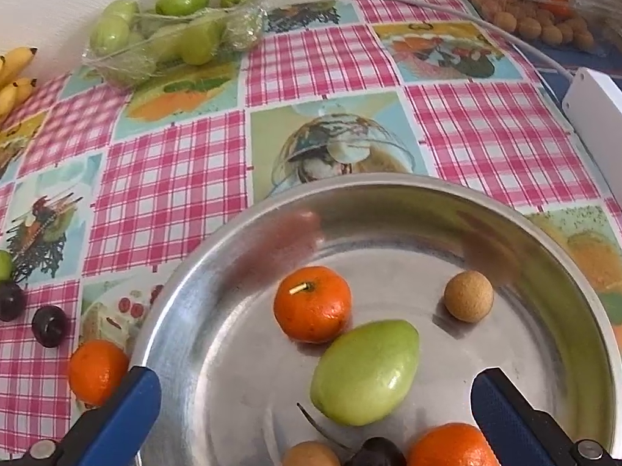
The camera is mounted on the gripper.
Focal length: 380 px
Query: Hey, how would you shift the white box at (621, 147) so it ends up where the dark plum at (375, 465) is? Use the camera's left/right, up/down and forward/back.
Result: 19.4 centimeters to the left / 16.8 centimeters down / 5.1 centimeters back
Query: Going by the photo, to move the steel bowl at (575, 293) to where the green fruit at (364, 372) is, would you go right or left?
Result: left
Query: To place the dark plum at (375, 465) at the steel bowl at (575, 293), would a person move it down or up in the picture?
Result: up
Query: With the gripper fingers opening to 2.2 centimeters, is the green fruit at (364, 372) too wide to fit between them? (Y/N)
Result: Y
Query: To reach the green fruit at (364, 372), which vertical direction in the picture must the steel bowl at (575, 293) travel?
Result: down
